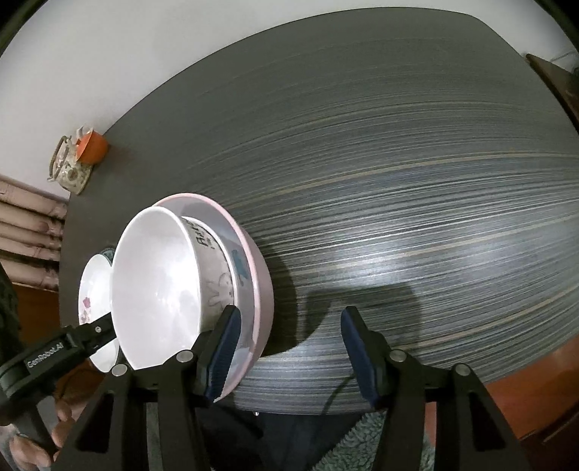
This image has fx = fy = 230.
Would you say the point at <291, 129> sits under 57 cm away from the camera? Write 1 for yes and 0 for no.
1

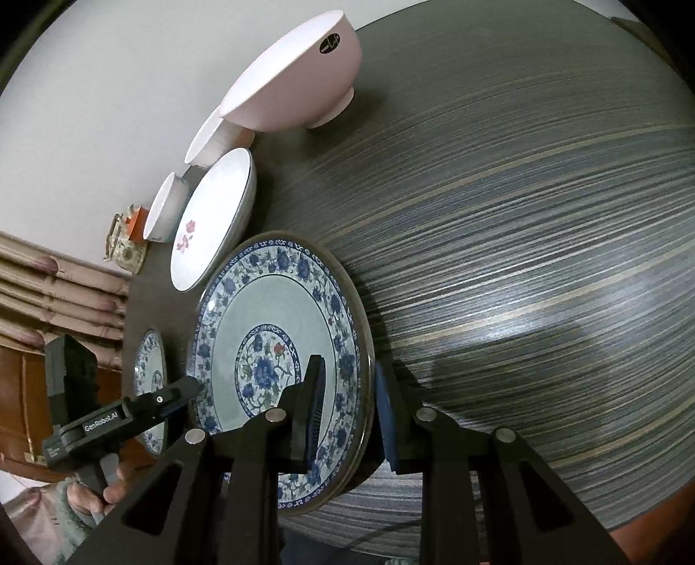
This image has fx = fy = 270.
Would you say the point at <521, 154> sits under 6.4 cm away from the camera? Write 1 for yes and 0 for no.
0

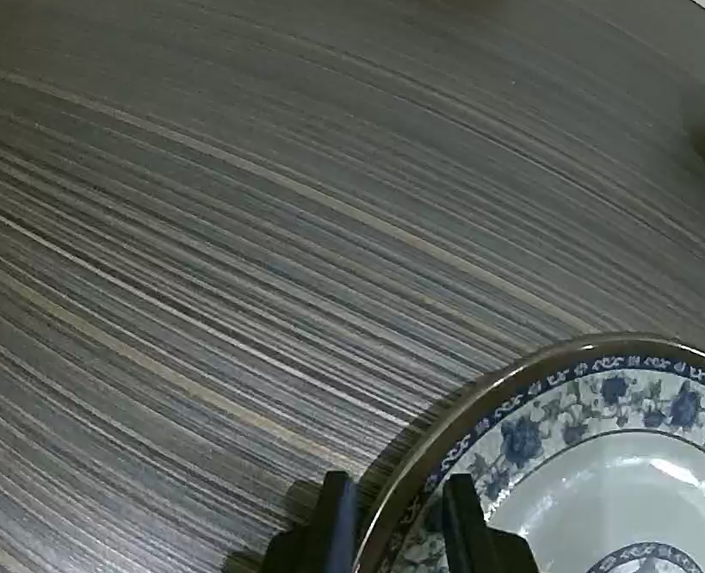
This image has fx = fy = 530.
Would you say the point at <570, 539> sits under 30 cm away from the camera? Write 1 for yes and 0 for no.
1

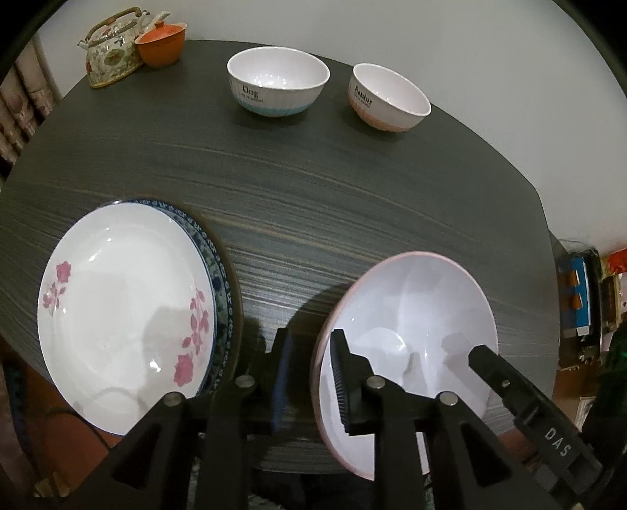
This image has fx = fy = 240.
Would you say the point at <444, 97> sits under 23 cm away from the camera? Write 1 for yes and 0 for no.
0

